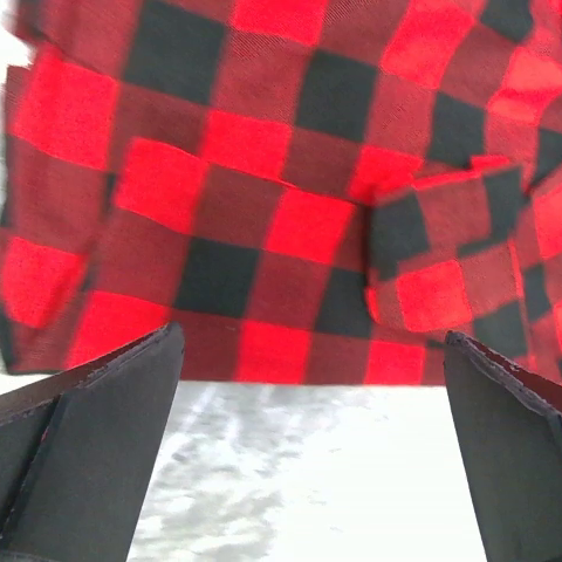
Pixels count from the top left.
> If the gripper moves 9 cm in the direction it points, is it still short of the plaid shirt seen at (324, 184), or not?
Yes
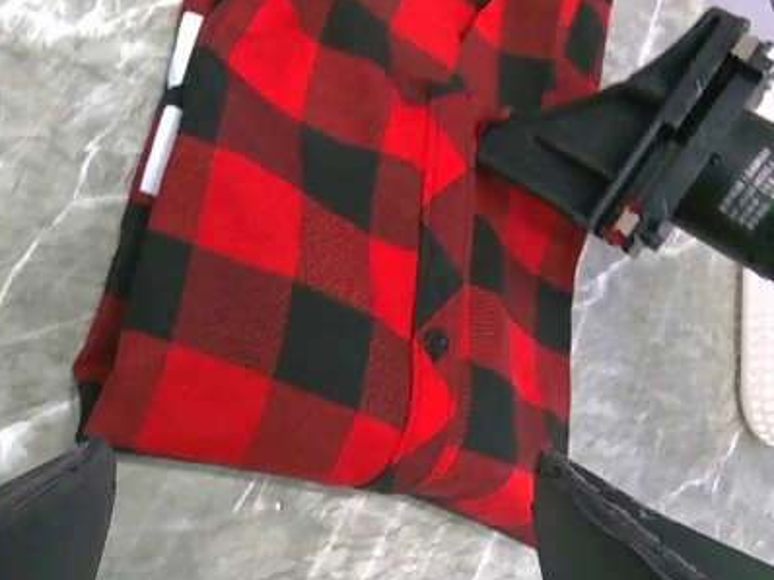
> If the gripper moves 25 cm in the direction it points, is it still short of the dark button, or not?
No
